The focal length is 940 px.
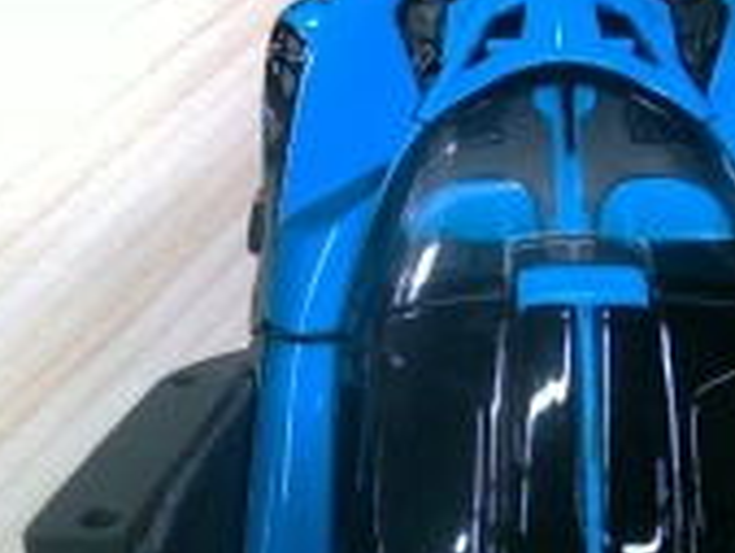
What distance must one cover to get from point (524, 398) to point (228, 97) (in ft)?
0.465

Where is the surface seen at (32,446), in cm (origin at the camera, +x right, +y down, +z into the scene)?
(-5.6, 2.9, 16.4)

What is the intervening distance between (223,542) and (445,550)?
0.018 m

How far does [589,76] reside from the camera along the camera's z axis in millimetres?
90

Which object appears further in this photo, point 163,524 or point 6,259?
point 6,259

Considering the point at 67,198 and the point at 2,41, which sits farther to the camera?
the point at 2,41

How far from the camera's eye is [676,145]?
0.282ft

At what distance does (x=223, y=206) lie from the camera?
0.187 meters

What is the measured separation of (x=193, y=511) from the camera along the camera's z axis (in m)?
0.071

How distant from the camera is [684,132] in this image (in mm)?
87

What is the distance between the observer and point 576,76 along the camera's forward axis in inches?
3.56

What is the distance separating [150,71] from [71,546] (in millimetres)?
156

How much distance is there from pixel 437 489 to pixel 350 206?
2.9cm

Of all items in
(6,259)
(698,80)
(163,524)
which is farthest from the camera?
(6,259)

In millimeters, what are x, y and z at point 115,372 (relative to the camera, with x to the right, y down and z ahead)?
(-44, 17, 170)

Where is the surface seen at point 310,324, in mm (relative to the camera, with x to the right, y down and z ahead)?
(-5, 4, 85)

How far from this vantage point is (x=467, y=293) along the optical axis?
7.9 centimetres

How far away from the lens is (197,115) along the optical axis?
19.9 cm

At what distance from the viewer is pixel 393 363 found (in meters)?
0.079

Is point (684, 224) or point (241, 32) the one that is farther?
point (241, 32)

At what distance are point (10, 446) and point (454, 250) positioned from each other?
0.363 ft

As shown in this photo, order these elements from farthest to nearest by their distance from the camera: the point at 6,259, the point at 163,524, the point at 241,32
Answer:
the point at 241,32 → the point at 6,259 → the point at 163,524

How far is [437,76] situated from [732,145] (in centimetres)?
2.9
